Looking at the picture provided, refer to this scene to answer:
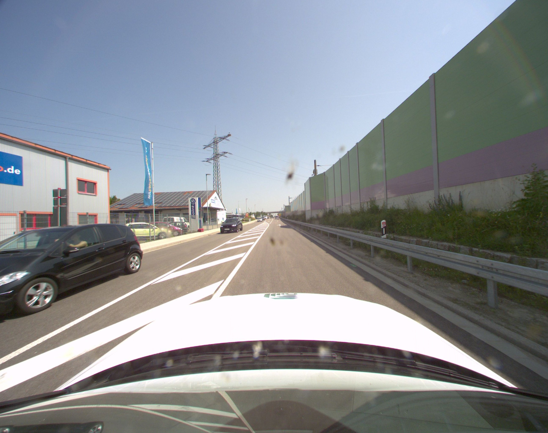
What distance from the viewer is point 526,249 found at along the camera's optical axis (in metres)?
4.21

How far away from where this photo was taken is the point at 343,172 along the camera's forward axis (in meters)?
19.1

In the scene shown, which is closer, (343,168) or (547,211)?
(547,211)

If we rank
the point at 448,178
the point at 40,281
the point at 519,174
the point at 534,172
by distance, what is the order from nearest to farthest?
the point at 40,281 < the point at 534,172 < the point at 519,174 < the point at 448,178

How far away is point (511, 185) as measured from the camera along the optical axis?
5.64m

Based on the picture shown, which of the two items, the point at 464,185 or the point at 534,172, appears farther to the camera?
the point at 464,185

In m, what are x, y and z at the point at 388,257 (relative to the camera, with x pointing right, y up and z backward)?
(3.76, -1.42, -6.98)

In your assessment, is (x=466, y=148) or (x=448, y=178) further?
(x=448, y=178)

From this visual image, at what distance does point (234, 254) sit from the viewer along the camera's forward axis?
839 cm

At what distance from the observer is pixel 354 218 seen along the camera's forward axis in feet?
46.0

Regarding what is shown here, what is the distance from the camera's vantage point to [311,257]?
25.0 feet

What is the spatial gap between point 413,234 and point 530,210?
10.6 ft

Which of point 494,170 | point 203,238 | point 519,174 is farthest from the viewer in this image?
point 203,238

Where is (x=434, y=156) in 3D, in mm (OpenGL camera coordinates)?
(6323, 2326, -8265)

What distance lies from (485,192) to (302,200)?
4071cm

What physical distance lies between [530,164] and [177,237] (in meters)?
20.6

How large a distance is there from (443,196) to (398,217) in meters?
2.05

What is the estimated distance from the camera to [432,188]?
8.46 metres

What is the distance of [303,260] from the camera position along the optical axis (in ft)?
23.2

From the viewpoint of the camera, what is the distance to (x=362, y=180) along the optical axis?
1516 cm

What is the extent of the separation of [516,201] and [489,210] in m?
0.99

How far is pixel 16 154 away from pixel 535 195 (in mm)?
26165

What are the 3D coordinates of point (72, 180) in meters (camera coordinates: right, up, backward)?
(-18.04, 2.99, -18.02)
